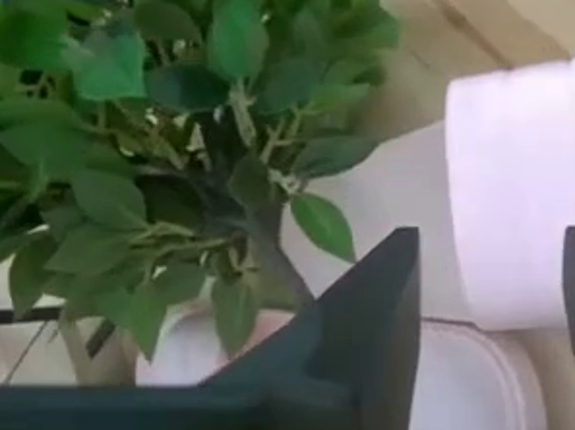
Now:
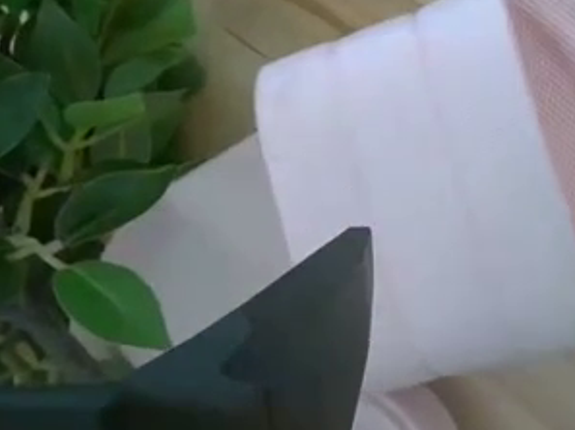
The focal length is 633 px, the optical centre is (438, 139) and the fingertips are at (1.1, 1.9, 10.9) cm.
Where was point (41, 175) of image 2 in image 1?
[279, 129]
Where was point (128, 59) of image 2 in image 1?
[343, 57]
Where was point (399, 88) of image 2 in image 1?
[551, 115]
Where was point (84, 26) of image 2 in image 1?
[320, 29]
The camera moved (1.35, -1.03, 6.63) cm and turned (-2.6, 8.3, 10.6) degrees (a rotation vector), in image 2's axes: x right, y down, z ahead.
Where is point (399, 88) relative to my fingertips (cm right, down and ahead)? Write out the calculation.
Match in image 1: (551, 115)
Lens distortion: small
Without the rotation = (551, 115) rotated by (2.6, -8.3, -10.6) degrees = (450, 75)
Parallax in x = 450 − 399 = 51 px
Pixels from centre = 450 − 438 = 12 px
Depth = (focal length × move right − pixels from centre × move ahead) ÷ parallax = (633 × 1.35 − 12 × 6.63) ÷ 51 = (854.55 − 79.56) ÷ 51 = 774.99 ÷ 51 = 15.2 cm
Right of the camera = (x − centre x) × depth ÷ focal length = (399 − 438) × 15.2 ÷ 633 = -0.9 cm
Down from the camera = (y − centre y) × depth ÷ focal length = (88 − 139) × 15.2 ÷ 633 = -1.2 cm
Offset = (right, down, depth) − fingertips = (-0.9, -1.2, 15.2) − (1.1, 1.9, 10.9) = (-2.0, -3.1, 4.3) cm
Between the fingers? no
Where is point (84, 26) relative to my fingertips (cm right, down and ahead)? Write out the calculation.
Match in image 1: (320, 29)
Lens distortion: small
Without the rotation = (320, 29) rotated by (2.6, -8.3, -10.6) degrees = (199, 28)
Parallax in x = 199 − 84 = 115 px
Pixels from centre = 199 − 438 = -239 px
Depth = (focal length × move right − pixels from centre × move ahead) ÷ parallax = (633 × 1.35 − (-239) × 6.63) ÷ 115 = (854.55 − (-1584.57)) ÷ 115 = 2439.12 ÷ 115 = 21.2 cm
Right of the camera = (x − centre x) × depth ÷ focal length = (84 − 438) × 21.2 ÷ 633 = -11.9 cm
Down from the camera = (y − centre y) × depth ÷ focal length = (26 − 139) × 21.2 ÷ 633 = -3.8 cm
Offset = (right, down, depth) − fingertips = (-11.9, -3.8, 21.2) − (1.1, 1.9, 10.9) = (-13.0, -5.7, 10.3) cm
Between the fingers? no
